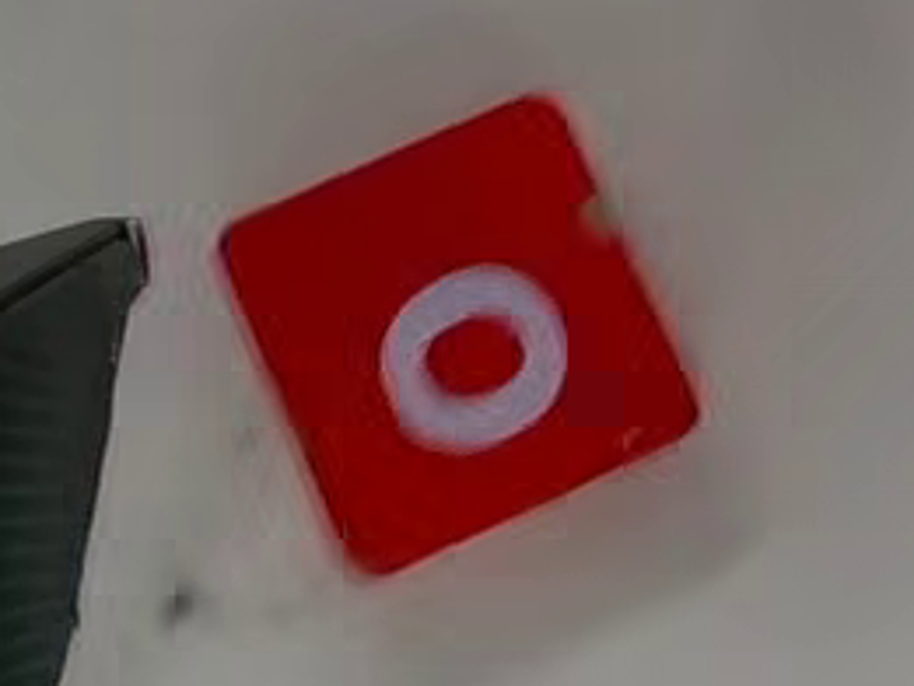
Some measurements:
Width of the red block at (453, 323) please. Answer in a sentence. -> The real-world width of the red block at (453, 323) is close to 0.032 m.
